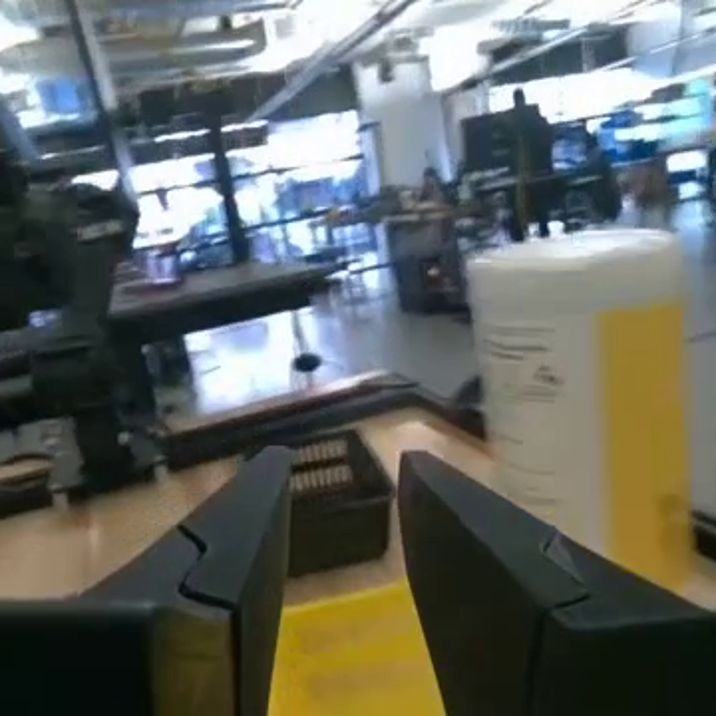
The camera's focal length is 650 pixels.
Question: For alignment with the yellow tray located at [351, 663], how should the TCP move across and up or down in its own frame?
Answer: 1.9 centimeters to the right, 21.8 centimeters down

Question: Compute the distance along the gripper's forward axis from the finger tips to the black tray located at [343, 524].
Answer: about 29.3 centimeters

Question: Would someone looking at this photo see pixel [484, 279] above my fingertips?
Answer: yes

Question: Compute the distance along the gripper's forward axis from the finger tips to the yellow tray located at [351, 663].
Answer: about 17.2 centimeters

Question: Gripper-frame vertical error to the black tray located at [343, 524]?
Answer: 21.3 centimeters down

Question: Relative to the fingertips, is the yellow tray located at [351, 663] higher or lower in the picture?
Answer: lower

